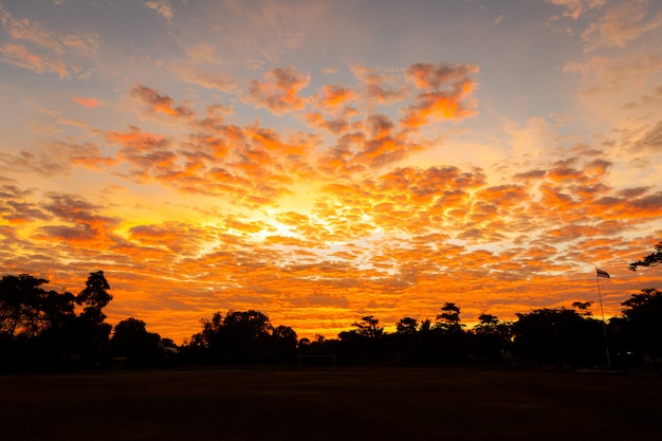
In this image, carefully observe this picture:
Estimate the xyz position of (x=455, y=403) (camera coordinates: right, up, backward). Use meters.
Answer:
(6.56, -9.66, -25.41)

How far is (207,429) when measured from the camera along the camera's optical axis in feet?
55.9

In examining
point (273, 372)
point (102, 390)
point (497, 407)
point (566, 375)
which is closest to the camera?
point (497, 407)

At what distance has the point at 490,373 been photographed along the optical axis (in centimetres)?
6719

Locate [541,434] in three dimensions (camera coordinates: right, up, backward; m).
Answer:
(7.04, -7.13, -16.06)

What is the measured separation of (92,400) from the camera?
28.5 metres

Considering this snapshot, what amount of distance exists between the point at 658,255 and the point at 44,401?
59.6 metres

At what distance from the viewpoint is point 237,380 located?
2076 inches

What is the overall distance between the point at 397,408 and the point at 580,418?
25.8 feet

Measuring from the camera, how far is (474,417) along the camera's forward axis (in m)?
20.1

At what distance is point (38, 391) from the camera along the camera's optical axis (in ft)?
118

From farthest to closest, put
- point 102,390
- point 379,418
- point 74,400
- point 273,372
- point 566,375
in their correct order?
point 273,372 > point 566,375 > point 102,390 > point 74,400 > point 379,418

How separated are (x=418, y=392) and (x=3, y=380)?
172 feet

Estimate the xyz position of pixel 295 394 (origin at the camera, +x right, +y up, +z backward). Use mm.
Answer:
(-2330, -11478, -31656)

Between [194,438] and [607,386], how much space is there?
37.2m

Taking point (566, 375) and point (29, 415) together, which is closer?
point (29, 415)

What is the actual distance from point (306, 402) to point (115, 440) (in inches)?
510

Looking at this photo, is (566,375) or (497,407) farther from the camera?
(566,375)

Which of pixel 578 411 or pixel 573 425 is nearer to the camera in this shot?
pixel 573 425

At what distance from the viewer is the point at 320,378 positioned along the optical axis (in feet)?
189

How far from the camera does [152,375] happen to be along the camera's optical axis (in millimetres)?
67062

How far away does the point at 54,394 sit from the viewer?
32969 millimetres

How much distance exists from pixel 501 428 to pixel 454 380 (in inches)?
1372
